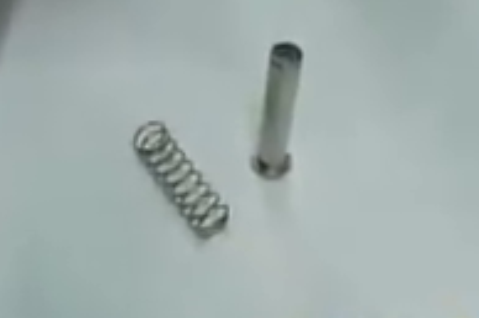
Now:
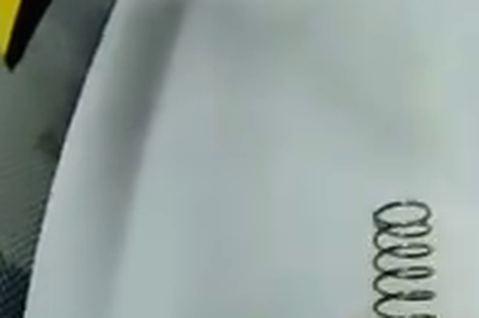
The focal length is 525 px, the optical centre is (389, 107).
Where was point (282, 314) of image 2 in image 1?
[22, 307]
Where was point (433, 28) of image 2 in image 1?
[205, 28]
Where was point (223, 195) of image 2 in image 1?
out of view
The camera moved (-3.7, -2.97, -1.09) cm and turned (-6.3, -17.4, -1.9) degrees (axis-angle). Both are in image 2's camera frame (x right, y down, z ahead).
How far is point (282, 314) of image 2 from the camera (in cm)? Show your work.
Same point in image 1: (22, 307)
Lens distortion: too large to triangulate
Estimated depth ≈ 17.8 cm
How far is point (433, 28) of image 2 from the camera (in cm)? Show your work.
Same point in image 1: (205, 28)
Lens distortion: too large to triangulate
Estimated depth ≈ 28.5 cm
